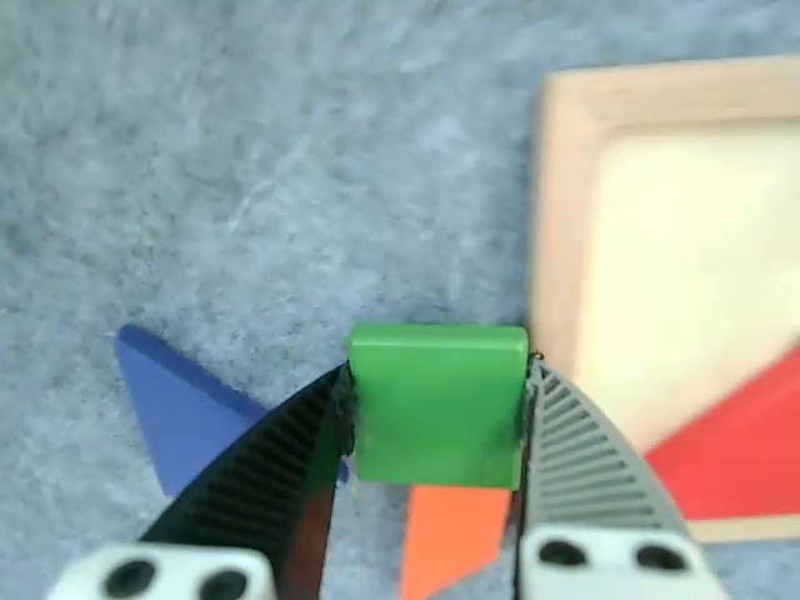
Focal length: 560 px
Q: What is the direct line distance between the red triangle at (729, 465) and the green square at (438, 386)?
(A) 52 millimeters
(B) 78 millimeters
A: B
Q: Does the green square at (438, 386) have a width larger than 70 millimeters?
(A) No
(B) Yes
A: A
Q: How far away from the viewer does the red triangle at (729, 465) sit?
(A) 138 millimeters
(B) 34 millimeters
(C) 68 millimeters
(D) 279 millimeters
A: A
